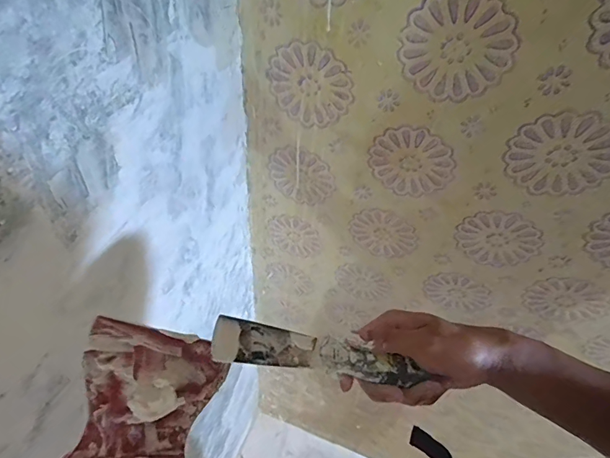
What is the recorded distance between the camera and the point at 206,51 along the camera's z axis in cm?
41.6

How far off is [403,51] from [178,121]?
0.234 m

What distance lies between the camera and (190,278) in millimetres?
589

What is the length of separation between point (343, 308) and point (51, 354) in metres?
0.611

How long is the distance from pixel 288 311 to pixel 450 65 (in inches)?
27.84

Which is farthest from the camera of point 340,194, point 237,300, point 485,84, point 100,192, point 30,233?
point 237,300

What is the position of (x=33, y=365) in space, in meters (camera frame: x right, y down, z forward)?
(-0.220, 0.110, 0.339)

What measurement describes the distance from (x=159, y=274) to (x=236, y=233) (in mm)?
227

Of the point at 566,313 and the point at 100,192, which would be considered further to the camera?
the point at 566,313

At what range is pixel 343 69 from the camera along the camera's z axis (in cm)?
46.0

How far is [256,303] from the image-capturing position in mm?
1025

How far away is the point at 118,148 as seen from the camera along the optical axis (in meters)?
0.341

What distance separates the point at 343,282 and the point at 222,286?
0.229 m

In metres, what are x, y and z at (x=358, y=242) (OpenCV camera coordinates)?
(0.088, 0.023, 0.691)

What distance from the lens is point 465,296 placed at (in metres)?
0.689

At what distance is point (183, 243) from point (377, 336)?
286mm

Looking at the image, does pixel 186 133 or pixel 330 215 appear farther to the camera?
pixel 330 215

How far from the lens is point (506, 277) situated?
24.09 inches

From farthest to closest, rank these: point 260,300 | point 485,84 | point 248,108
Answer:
1. point 260,300
2. point 248,108
3. point 485,84

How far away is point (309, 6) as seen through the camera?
422mm

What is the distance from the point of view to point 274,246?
80.0 cm

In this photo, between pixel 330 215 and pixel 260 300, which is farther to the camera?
pixel 260 300

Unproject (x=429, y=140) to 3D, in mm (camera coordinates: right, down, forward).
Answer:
(144, -103, 486)
